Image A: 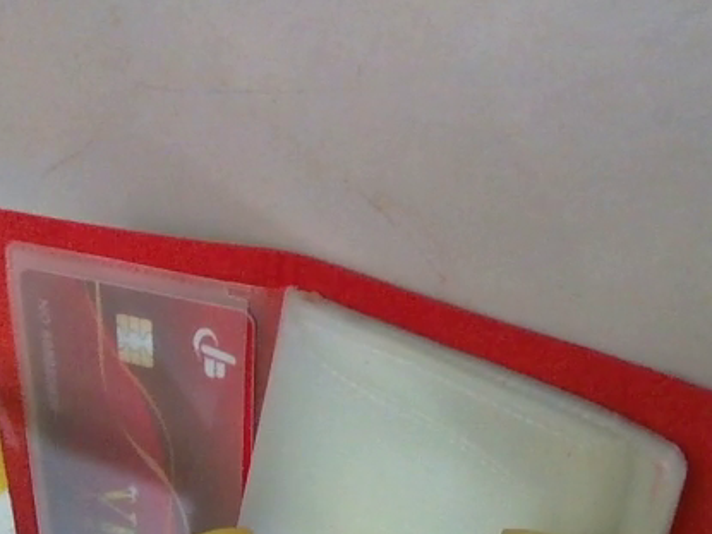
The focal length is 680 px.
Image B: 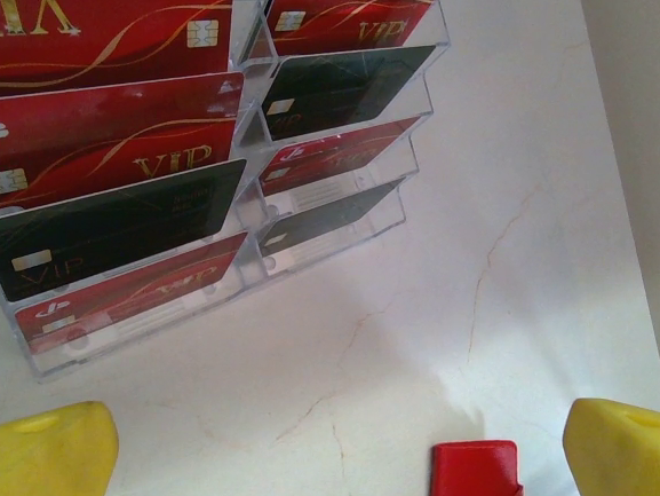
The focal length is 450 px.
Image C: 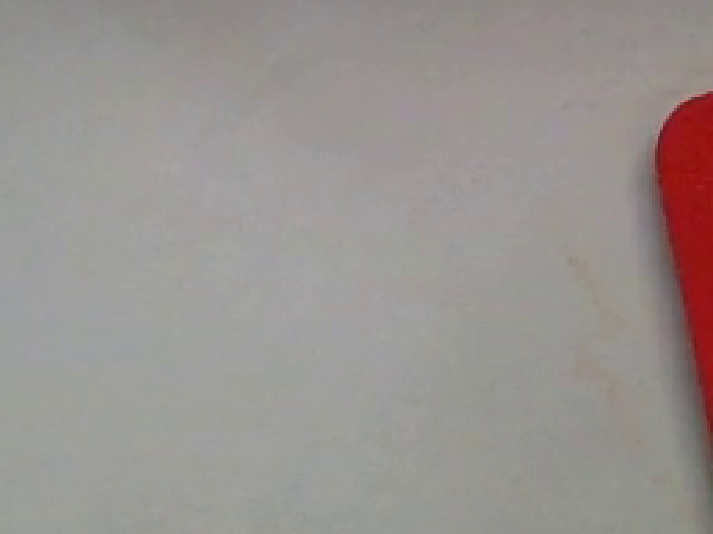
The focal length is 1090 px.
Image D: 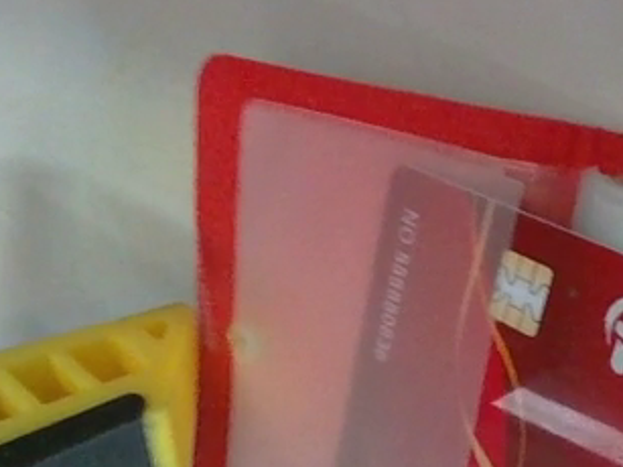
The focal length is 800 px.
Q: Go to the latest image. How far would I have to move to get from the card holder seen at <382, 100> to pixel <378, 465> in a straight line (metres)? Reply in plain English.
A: Close to 0.069 m.
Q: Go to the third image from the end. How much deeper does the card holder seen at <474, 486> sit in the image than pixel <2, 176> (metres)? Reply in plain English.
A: 0.165 m farther.
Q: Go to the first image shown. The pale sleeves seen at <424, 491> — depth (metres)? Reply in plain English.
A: It's roughly 0.115 m from the lens.
